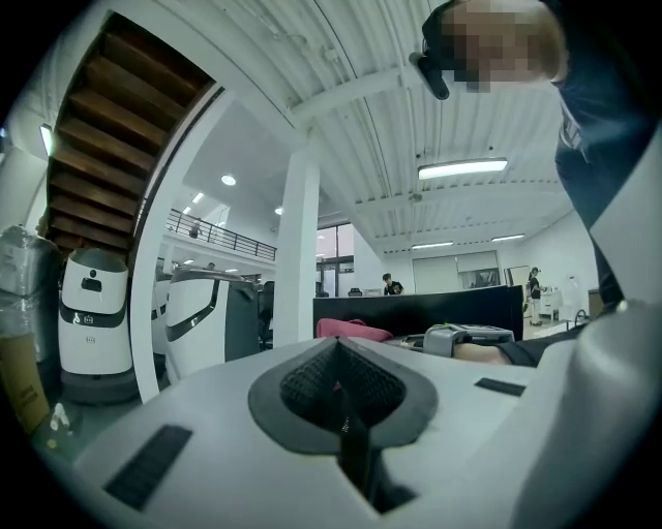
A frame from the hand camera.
what is distance between the spot at (468, 162) and the spot at (313, 211)
Give it in cm.
Answer: approximately 187 cm
what is distance between the spot at (412, 303) and the spot at (465, 190)
Give it in cm.
Answer: approximately 312 cm
what is distance between the spot at (451, 311) and the spot at (287, 196)
Give it in cm.
Answer: approximately 144 cm
depth from camera for the spot at (412, 303)
Give it in cm.
Answer: approximately 23 cm
From the viewpoint of this shot, is the spot at (468, 162) under 300 cm away? True or false?
Answer: true
Find the distance between the spot at (206, 319) and the camera. Give it in cm.
Answer: approximately 84 cm
Depth to the spot at (465, 190), please. Give it in cm.
Answer: approximately 210 cm
